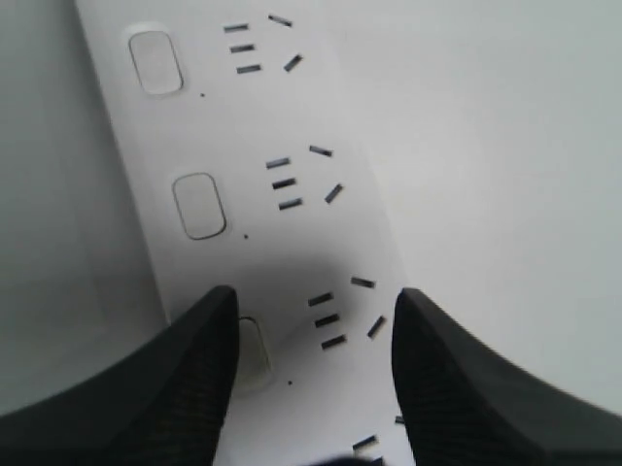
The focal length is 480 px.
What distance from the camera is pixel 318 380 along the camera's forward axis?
0.133 metres

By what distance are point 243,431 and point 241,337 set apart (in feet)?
0.077

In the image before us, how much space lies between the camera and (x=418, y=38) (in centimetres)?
19.3

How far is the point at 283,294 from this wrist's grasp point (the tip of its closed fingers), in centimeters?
2.0

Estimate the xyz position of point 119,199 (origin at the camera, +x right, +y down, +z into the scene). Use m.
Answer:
(-0.059, -0.004, 0.149)

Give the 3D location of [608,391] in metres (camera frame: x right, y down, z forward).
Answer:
(0.125, 0.075, 0.203)

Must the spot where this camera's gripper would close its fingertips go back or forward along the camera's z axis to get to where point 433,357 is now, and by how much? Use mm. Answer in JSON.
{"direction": "back", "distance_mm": 32}

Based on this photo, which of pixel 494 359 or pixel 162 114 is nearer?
pixel 494 359

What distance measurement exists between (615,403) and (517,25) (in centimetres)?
16.7

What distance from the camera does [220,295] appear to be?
0.109 metres

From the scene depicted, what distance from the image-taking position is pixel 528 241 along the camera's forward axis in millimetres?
199

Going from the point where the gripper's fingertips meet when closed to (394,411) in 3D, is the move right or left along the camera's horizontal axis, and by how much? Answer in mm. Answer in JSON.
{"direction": "right", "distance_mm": 22}

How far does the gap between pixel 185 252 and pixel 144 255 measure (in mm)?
28

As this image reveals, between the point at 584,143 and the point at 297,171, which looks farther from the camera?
the point at 584,143

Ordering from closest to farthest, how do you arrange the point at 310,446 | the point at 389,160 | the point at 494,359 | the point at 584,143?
1. the point at 494,359
2. the point at 310,446
3. the point at 389,160
4. the point at 584,143

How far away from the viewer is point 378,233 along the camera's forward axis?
0.476 feet

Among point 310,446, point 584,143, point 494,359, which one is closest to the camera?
point 494,359

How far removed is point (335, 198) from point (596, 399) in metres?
0.149

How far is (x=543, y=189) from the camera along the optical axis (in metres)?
0.204

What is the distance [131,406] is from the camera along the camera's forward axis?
2.52 inches

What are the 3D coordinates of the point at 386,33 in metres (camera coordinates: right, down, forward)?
(0.030, -0.070, 0.188)

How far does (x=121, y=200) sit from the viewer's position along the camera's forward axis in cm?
14.9

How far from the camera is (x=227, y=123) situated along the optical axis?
5.34 inches

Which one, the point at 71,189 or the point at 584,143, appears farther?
the point at 584,143

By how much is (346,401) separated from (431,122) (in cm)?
11.2

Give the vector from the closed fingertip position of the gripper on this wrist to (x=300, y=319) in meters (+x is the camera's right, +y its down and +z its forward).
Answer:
(-0.004, -0.004, 0.014)

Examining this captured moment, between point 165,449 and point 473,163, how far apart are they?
16.3 centimetres
